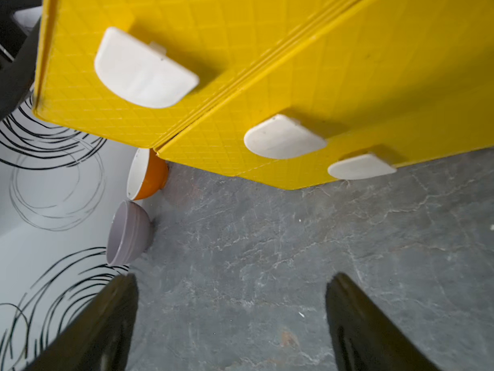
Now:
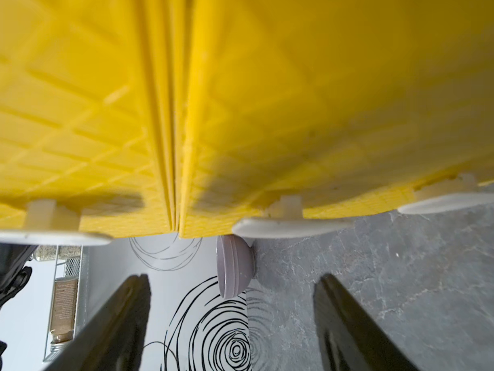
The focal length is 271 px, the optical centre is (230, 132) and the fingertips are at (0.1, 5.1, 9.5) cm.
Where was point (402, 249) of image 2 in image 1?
[305, 216]
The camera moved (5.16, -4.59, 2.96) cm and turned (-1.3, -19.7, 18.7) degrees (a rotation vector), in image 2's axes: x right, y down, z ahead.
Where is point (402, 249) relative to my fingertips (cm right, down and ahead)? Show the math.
In image 1: (305, 216)
Lens distortion: small
Corrected for the turn = (305, 216) rotated by (1.3, 19.7, -18.7) degrees = (447, 174)
Disparity in y = 174 − 249 = -75 px
Pixels from centre = 174 − 132 = 42 px
Depth = (focal length × move down − pixels from centre × move ahead) ÷ disparity = (271 × (-4.59) − 42 × 2.96) ÷ (-75) = (-1243.89 − 124.32) ÷ (-75) = -1368.21 ÷ (-75) = 18.2 cm
Right of the camera ≈ 11.7 cm
Down from the camera ≈ 7.3 cm
From the fingertips = (right, down, depth) − fingertips = (11.7, 7.3, 18.2) − (0.1, 5.1, 9.5) = (11.6, 2.2, 8.7) cm
Between the fingers? no
